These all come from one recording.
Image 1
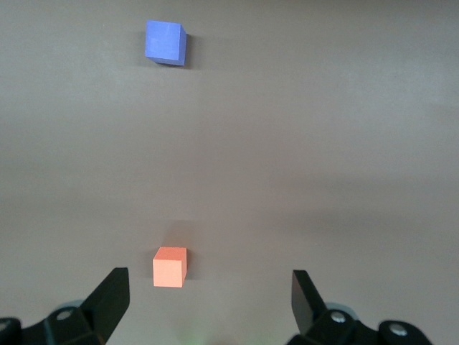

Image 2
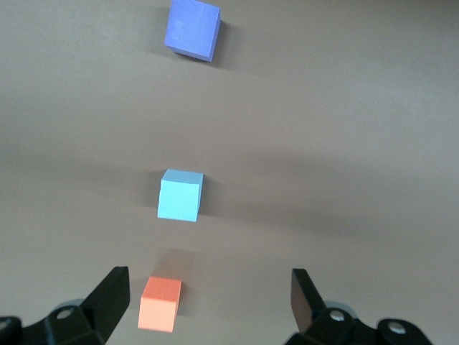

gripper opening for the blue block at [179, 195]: 6.1 centimetres.
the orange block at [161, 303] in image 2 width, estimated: 6.5 centimetres.
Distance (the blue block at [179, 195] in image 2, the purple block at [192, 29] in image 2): 22.6 centimetres.
